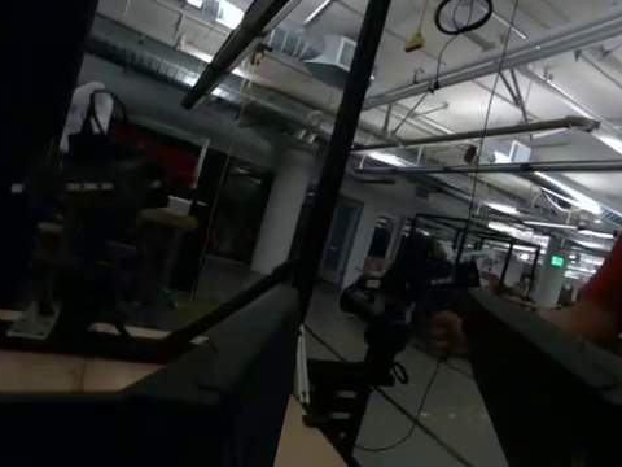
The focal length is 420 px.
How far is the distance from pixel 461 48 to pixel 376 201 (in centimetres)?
181.2

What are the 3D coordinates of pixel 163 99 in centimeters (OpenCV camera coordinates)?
(-161.3, -148.2, 478.5)

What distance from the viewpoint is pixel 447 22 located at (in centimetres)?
282.8

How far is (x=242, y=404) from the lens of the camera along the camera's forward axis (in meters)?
0.07

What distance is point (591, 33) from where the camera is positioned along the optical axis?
8.328 feet

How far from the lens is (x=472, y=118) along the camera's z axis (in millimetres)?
4413

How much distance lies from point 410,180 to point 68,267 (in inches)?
175.56

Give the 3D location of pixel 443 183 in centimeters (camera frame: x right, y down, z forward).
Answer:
(156.0, -58.4, 480.3)

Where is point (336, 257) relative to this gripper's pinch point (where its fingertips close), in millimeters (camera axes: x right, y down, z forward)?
(263, 240, 4431)

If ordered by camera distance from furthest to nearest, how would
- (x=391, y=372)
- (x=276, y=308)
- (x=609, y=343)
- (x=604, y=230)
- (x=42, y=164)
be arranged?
1. (x=604, y=230)
2. (x=391, y=372)
3. (x=609, y=343)
4. (x=42, y=164)
5. (x=276, y=308)

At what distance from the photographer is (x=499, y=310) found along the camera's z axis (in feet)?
0.28

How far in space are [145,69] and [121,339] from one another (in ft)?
15.33

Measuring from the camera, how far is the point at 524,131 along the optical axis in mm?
3831

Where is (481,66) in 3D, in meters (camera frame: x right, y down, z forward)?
(1.418, -1.385, 3.376)

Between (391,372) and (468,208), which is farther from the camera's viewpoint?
(468,208)

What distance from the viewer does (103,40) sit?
459.0 centimetres

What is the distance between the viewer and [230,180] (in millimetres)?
4921

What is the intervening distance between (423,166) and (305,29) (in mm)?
1999

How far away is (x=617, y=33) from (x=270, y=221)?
142.15 inches

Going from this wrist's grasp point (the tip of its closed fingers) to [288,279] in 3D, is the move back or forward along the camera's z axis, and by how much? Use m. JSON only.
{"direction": "forward", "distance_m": 0.676}

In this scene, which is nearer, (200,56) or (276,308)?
(276,308)

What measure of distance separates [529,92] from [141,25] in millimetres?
3812

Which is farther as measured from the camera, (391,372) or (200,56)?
(200,56)

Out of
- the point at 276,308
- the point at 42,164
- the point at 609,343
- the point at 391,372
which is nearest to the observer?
the point at 276,308

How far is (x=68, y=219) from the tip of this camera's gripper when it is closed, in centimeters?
63.0

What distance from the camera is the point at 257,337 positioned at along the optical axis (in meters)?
0.08

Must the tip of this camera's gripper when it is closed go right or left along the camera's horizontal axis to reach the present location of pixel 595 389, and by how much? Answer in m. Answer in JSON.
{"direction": "right", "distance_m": 0.021}
